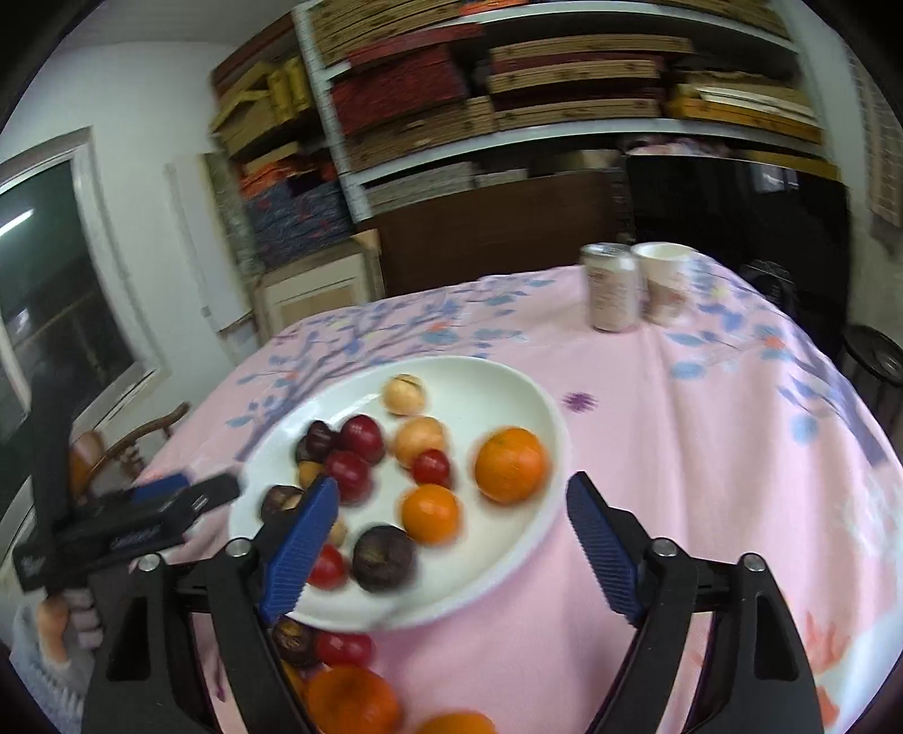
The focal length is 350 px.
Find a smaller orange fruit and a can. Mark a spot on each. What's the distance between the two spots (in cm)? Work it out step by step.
Smaller orange fruit: pixel (430, 513), depth ≈ 18.5 cm
Can: pixel (613, 269), depth ≈ 32.1 cm
Offset in the image plane ≈ 26.2 cm
Depth offset = 32.1 − 18.5 = 13.6 cm
Total distance = √(offset in the image plane² + depth offset²) = √(26.2² + 13.6²) = 29.5 cm
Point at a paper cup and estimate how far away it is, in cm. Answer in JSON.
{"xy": [666, 263], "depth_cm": 29.9}
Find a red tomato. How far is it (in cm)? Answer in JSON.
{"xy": [333, 648], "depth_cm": 13.4}
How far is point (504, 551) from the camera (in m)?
0.172
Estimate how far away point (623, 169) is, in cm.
76.0
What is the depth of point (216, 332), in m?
1.223
